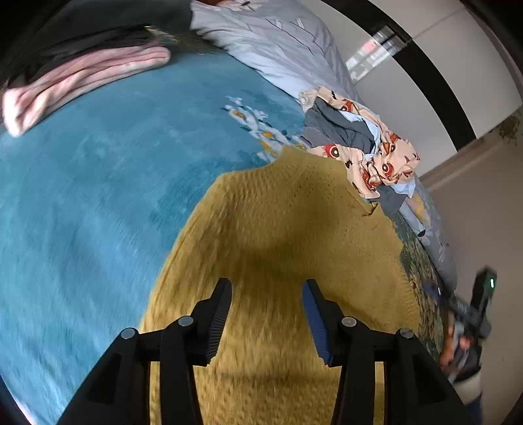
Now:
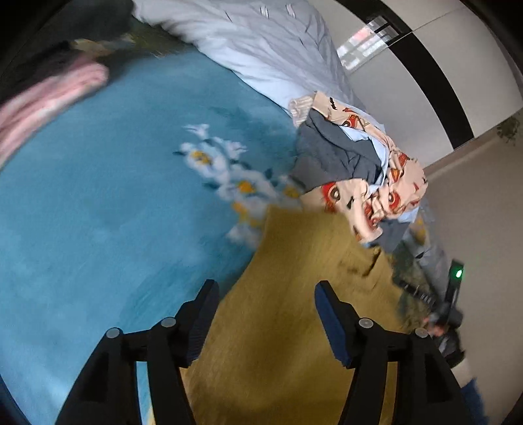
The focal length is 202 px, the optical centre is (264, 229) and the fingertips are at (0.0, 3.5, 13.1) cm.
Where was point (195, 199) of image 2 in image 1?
[235, 132]
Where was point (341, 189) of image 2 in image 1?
[339, 150]
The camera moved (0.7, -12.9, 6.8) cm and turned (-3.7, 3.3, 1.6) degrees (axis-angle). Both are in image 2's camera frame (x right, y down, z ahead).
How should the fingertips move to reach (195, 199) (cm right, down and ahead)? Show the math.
Match in image 1: (235, 132)
Lens distortion: too large to triangulate
Depth ≈ 19.0 cm
Right of the camera ≈ -6.8 cm
Down from the camera ≈ -3.0 cm
Offset = (right, down, depth) - fingertips = (-6.8, -3.0, 19.0) - (0.0, 3.5, 13.1) = (-6.8, -6.5, 5.9) cm
Would the fingertips close on that exact spot? no
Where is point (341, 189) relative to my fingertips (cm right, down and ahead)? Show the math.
Match in image 1: (339, 150)
Lens distortion: too large to triangulate
Depth ≈ 31.0 cm
Right of the camera ≈ 12.6 cm
Down from the camera ≈ -6.5 cm
Offset = (right, down, depth) - fingertips = (12.6, -6.5, 31.0) - (0.0, 3.5, 13.1) = (12.6, -10.0, 17.9) cm
Would the fingertips close on that exact spot? no
